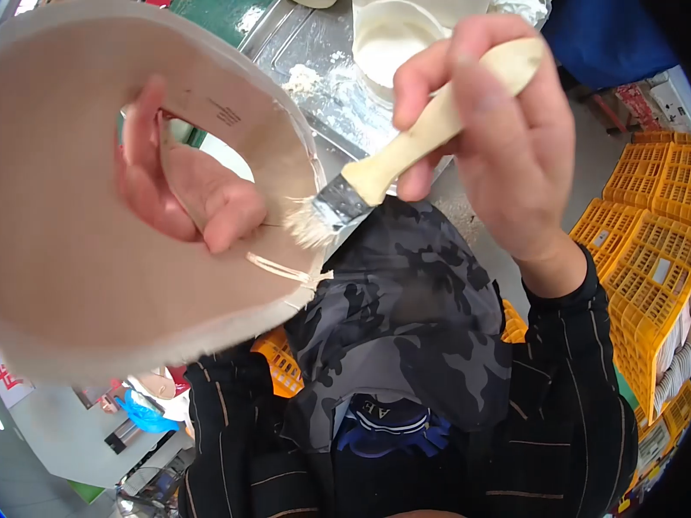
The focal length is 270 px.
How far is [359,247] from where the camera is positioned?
452mm

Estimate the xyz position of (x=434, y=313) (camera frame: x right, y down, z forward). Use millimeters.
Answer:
(132, 80, 370)

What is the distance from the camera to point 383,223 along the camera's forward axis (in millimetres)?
431

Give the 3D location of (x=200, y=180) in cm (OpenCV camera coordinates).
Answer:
(-9.3, -5.1, 14.9)

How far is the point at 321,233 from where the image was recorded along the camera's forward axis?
13.6cm

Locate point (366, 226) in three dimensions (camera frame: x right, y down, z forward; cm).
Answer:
(3.6, -5.3, 44.3)

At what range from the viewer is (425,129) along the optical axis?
0.293 ft

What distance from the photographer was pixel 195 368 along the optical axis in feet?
0.83

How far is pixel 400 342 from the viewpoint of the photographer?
0.834 ft

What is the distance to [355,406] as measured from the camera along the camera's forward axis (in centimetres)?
22.7

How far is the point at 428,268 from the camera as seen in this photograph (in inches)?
15.47

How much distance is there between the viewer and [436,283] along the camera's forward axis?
38.2 centimetres
